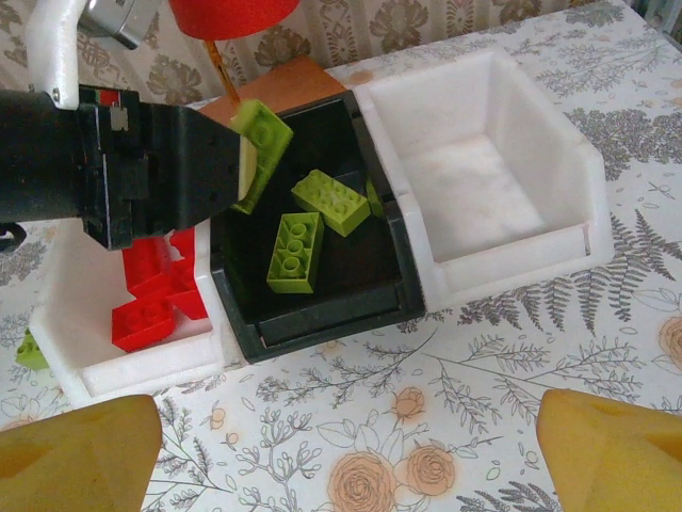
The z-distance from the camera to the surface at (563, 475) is 8.5 centimeters.
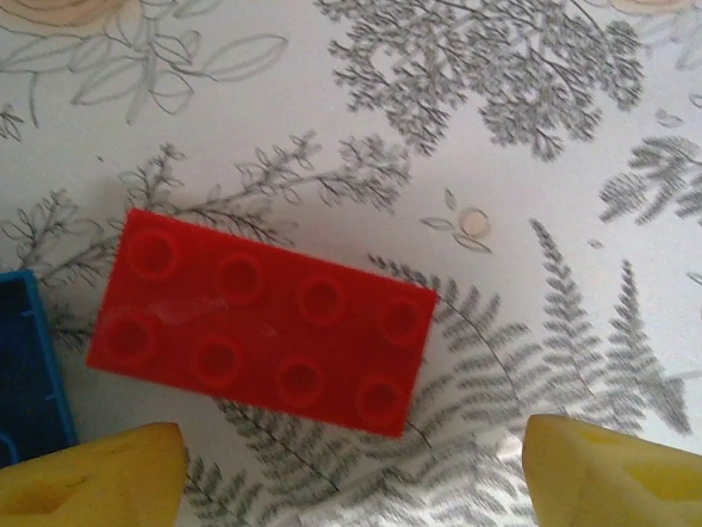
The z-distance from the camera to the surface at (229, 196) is 10.8 centimeters.
